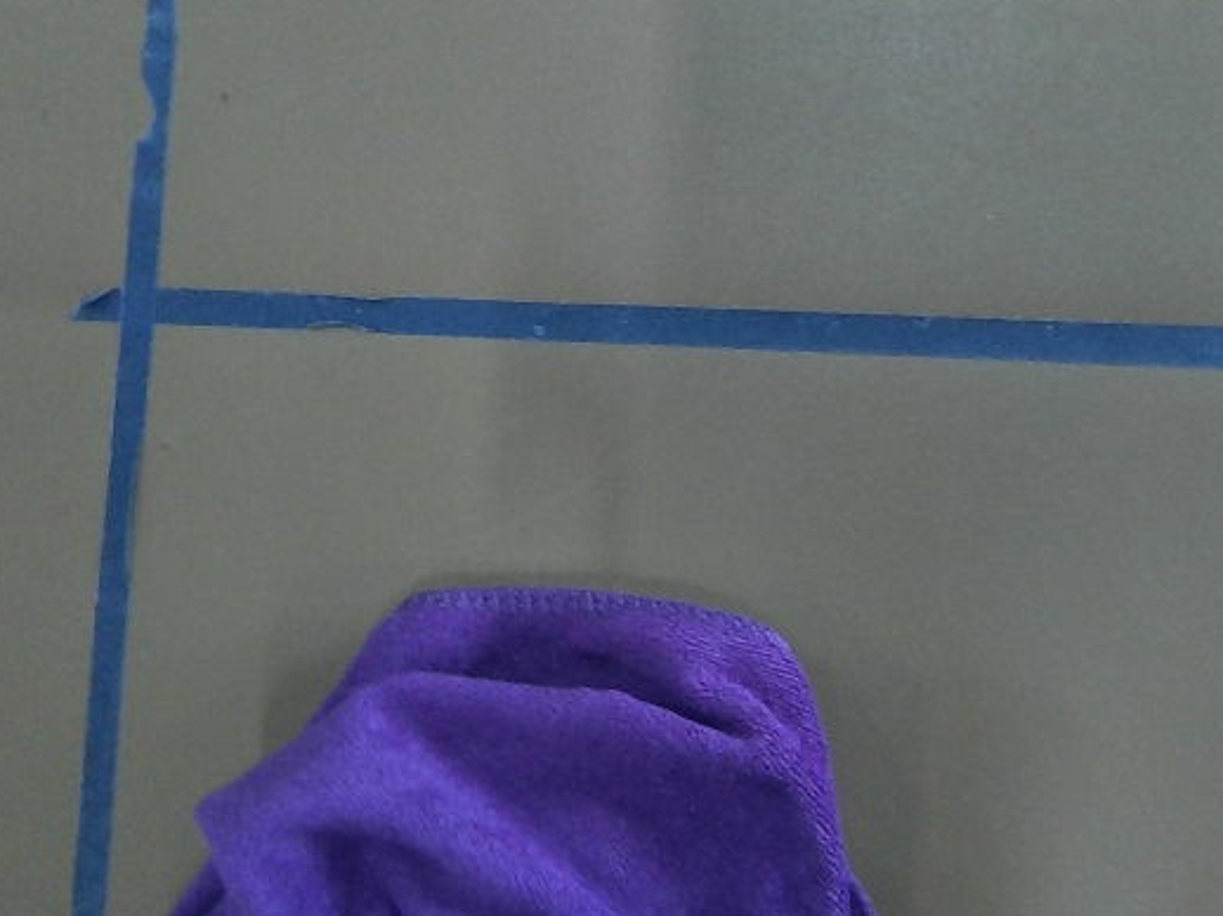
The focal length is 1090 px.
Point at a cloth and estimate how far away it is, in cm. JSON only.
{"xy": [551, 808], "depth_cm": 25.5}
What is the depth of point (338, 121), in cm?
29.0
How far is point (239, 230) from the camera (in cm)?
29.3
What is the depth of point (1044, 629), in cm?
26.0
